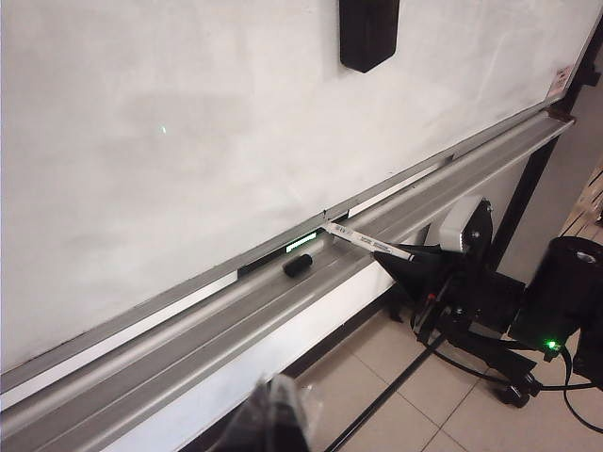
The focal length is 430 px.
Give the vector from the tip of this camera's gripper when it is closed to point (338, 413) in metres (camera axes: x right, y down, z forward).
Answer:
(0.103, 0.562, 1.282)

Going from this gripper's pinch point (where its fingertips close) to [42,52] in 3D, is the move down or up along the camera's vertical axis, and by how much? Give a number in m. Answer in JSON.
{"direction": "up", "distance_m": 0.128}

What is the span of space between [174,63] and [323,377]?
4.467 feet

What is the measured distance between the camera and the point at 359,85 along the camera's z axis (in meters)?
0.432

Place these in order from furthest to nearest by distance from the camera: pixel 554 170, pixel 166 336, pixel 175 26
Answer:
1. pixel 554 170
2. pixel 166 336
3. pixel 175 26

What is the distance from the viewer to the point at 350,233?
0.517 m

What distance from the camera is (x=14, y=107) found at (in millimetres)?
224

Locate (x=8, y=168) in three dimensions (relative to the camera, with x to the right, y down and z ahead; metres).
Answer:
(-0.167, -0.033, 0.237)

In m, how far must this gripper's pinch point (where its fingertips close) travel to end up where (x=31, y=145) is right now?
0.223

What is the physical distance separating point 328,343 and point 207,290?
1.161m

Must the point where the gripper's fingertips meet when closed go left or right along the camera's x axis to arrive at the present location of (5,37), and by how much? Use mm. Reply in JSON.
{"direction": "left", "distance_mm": 138}

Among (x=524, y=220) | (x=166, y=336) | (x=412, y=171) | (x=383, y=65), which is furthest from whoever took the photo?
(x=524, y=220)

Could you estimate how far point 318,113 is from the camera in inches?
16.14

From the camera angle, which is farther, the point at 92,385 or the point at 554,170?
the point at 554,170

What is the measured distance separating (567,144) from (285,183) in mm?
931

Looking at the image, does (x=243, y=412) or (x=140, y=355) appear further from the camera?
(x=140, y=355)

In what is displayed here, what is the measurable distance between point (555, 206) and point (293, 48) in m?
1.068

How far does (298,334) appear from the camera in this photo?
124.6cm

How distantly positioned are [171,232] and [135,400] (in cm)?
13.7

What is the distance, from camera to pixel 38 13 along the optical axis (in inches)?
8.27

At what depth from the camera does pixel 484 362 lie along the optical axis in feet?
5.128

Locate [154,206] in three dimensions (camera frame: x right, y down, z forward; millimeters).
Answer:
(-118, -16, 326)

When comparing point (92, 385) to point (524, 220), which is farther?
point (524, 220)

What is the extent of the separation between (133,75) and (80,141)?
0.051 meters

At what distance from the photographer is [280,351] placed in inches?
48.26

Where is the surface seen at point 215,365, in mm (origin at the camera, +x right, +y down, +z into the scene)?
(-83, 122, 378)

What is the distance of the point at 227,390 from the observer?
3.537 ft
